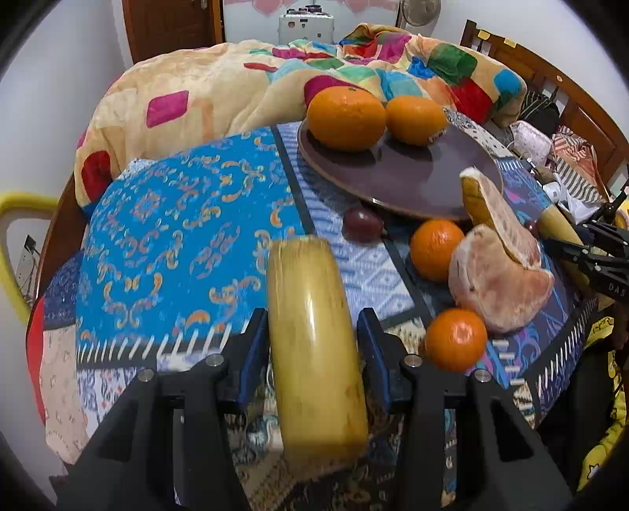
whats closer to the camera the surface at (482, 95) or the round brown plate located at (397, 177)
the round brown plate located at (397, 177)
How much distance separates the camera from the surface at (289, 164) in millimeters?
about 195mm
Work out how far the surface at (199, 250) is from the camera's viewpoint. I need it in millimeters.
about 147mm
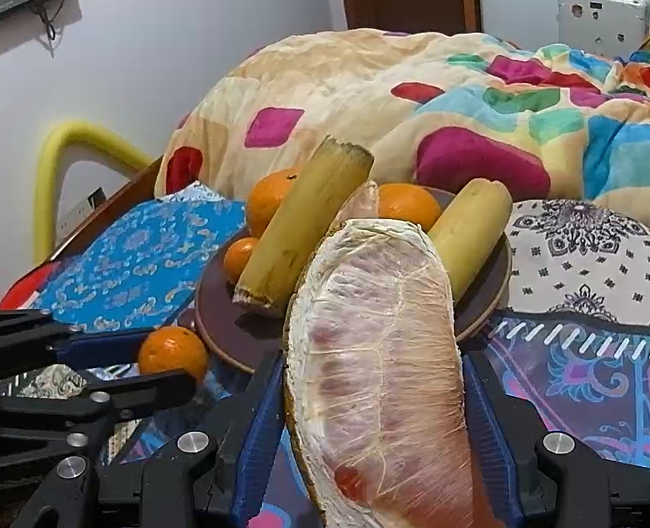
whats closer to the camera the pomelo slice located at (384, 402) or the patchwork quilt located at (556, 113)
the pomelo slice
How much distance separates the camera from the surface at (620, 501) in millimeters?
about 56mm
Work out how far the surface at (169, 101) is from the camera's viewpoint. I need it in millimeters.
about 1506mm
